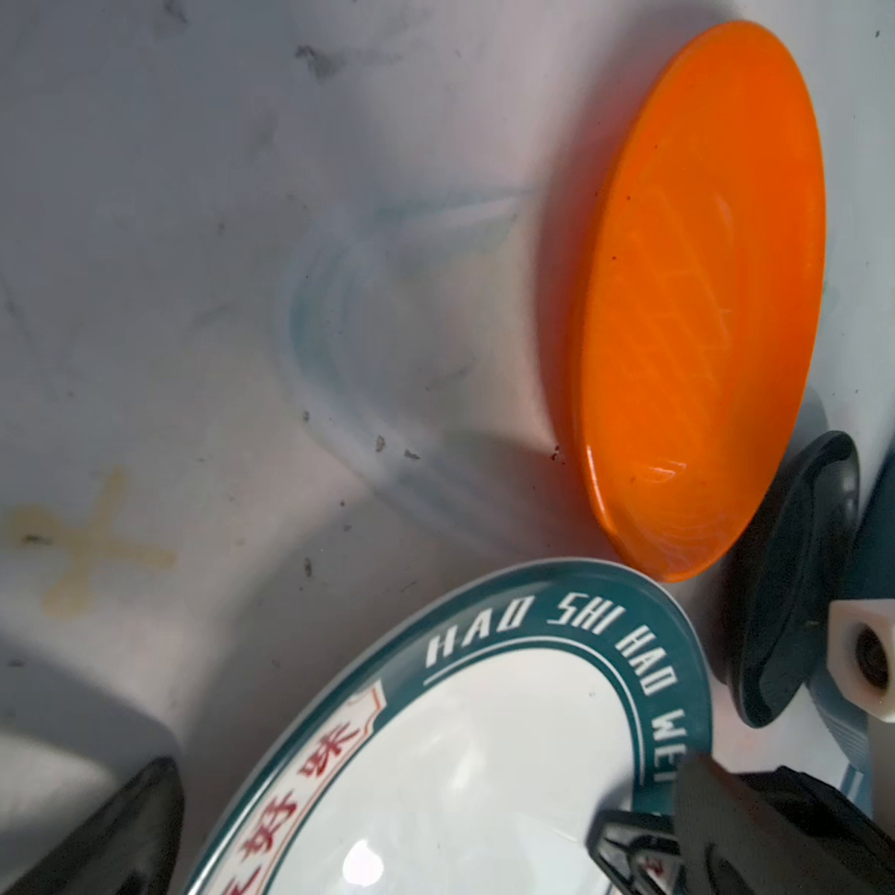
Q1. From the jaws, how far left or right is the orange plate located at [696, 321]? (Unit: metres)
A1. Probably 0.093 m to the right.

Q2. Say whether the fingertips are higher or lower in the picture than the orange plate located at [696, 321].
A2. In the picture, the fingertips appear lower than the orange plate located at [696, 321].

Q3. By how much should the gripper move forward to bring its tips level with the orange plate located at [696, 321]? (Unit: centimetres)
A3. About 11.6 cm along the axis.

